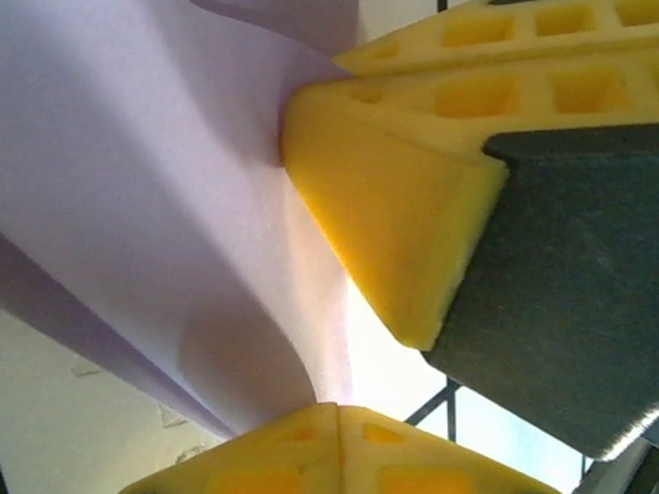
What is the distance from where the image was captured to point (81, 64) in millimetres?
62

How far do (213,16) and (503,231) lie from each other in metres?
0.05

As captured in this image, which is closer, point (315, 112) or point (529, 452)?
point (315, 112)

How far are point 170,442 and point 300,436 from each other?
21mm

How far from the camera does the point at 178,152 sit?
7.4 cm

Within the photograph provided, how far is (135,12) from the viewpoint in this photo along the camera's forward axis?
65 mm

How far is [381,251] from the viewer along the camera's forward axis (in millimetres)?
77

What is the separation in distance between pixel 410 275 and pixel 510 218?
0.02m

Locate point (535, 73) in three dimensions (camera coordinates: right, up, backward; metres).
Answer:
(0.026, 0.022, -0.072)

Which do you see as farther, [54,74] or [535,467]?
[535,467]

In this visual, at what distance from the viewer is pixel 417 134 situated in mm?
66

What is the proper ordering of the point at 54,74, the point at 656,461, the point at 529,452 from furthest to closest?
the point at 656,461
the point at 529,452
the point at 54,74

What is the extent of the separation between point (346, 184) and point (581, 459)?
0.21 m

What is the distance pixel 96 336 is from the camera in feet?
0.24

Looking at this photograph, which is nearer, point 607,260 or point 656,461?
point 607,260

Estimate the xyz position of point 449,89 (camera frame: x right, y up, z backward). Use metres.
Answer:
(0.016, 0.021, -0.075)

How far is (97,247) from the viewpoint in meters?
0.07

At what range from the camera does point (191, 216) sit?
3.05 inches

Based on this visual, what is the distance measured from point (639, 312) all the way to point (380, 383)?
67 mm

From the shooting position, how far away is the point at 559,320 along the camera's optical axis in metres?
0.07

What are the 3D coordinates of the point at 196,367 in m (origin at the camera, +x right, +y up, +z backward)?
(-0.019, -0.018, -0.084)

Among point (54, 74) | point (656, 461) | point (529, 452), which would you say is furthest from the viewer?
point (656, 461)

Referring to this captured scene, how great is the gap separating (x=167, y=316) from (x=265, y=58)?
3.9 centimetres
